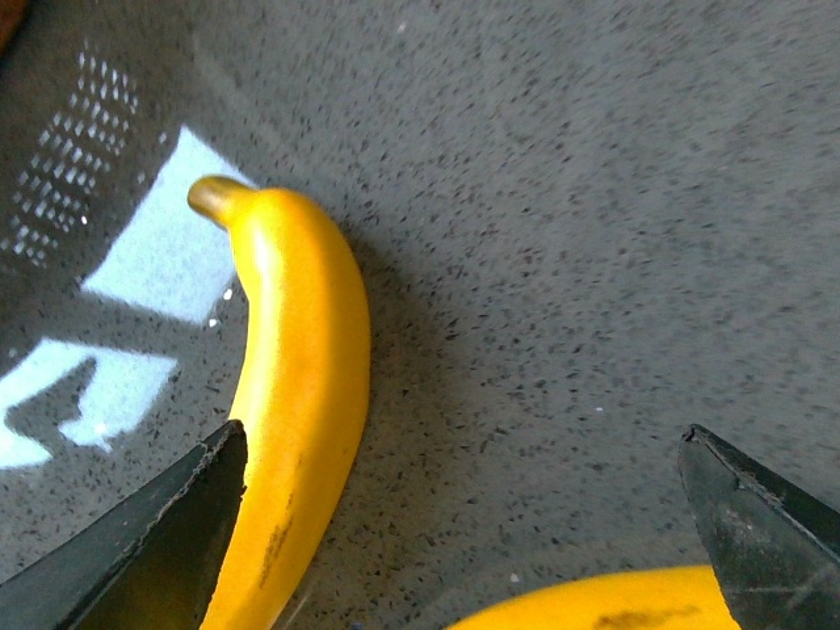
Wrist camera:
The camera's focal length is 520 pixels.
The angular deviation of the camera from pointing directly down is 15 degrees.
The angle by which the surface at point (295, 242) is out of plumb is 69 degrees.
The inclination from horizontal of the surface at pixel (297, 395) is 24 degrees.
